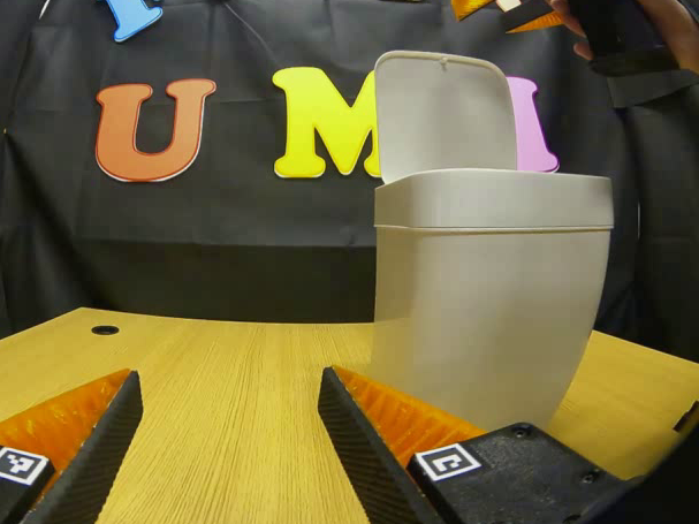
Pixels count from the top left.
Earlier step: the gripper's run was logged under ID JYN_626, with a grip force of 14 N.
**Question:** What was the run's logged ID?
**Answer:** JYN_626

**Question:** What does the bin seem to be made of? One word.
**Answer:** Plastic

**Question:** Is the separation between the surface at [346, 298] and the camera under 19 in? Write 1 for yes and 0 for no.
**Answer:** 0

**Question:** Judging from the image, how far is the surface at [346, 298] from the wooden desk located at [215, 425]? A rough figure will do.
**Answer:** 18 in

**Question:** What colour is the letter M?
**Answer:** The letter M is yellow.

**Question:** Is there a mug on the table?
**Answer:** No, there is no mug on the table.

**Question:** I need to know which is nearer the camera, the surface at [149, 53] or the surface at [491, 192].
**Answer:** the surface at [491, 192]

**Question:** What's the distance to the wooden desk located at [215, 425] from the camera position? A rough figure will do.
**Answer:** 13 in

